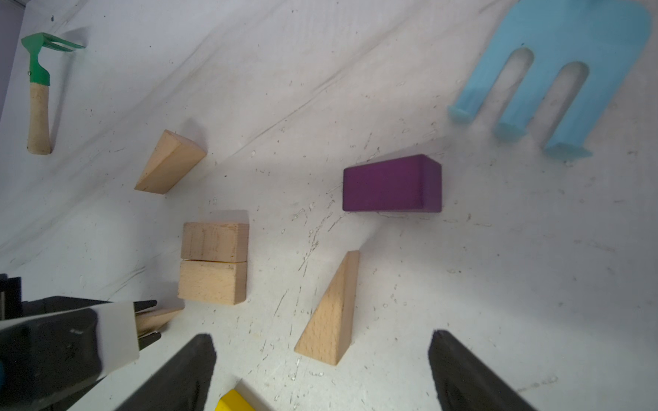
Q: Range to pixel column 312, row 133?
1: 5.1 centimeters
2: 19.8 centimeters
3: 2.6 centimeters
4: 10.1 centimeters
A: 2
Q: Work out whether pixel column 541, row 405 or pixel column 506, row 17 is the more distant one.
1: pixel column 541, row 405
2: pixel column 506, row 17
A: 2
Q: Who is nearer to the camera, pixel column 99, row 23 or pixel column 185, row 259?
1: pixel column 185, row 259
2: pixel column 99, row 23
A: 1
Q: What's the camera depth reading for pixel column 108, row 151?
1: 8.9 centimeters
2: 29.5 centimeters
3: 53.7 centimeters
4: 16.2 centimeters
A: 2
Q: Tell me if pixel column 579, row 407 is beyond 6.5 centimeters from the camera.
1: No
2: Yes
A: 2
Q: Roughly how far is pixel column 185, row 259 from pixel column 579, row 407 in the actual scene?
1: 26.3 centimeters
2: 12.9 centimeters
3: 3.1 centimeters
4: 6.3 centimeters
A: 1
